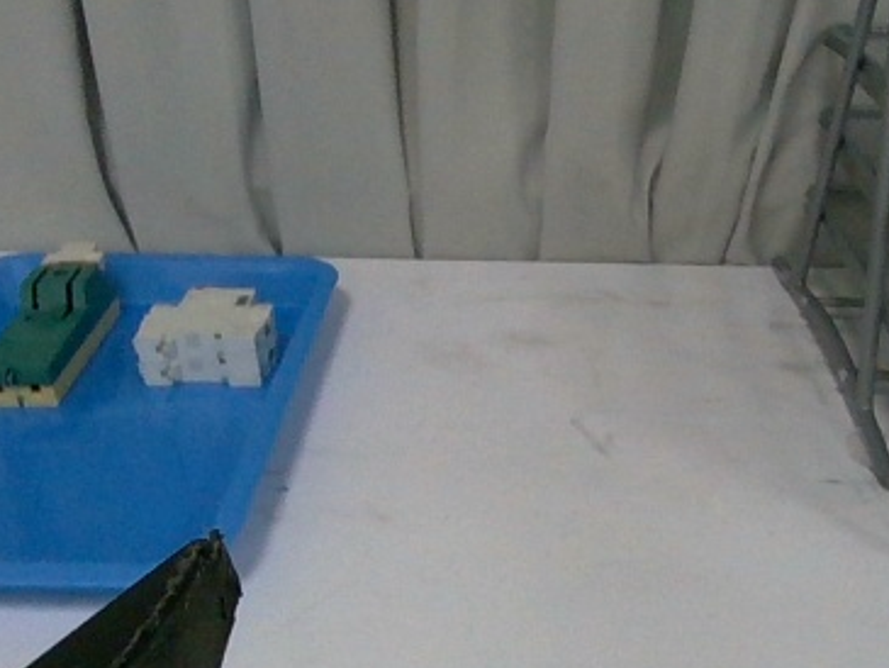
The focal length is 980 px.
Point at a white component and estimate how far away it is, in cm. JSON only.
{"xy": [208, 337], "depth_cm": 58.1}
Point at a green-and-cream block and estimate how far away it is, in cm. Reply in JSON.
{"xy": [52, 332], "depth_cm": 59.1}
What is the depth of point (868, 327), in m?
0.556
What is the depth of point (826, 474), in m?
0.541
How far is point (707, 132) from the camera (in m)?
0.692
